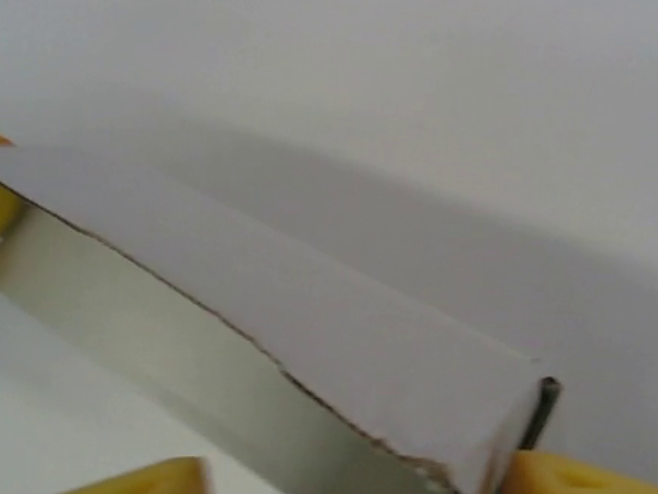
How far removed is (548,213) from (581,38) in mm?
86

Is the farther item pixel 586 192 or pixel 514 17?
pixel 514 17

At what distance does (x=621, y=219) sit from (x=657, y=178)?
0.02m

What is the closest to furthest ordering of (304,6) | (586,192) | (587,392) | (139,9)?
1. (587,392)
2. (586,192)
3. (304,6)
4. (139,9)

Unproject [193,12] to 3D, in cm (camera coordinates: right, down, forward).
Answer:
(-8.0, -13.8, 35.4)

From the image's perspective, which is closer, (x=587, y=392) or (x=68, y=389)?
(x=587, y=392)

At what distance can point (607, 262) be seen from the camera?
0.20 m

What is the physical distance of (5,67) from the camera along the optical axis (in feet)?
1.32

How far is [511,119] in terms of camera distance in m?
0.24

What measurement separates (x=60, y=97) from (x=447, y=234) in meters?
0.26

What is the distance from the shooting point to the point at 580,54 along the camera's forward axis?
0.804 feet

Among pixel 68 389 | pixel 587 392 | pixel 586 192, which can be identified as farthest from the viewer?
pixel 68 389

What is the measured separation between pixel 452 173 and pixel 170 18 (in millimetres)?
215

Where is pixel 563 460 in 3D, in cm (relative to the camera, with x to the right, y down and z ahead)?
(3.5, 3.2, 8.5)

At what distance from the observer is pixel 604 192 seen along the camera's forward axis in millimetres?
216

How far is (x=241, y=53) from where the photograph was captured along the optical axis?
32.3 centimetres

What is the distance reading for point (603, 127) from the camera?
227 mm

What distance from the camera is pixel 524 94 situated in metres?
0.25

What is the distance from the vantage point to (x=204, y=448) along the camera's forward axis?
0.749ft

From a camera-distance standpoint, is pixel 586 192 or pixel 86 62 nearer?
pixel 586 192

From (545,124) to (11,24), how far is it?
0.38 m

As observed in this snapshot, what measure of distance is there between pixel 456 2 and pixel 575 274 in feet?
0.50

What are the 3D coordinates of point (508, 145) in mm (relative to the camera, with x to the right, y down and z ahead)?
(74, -42, 239)
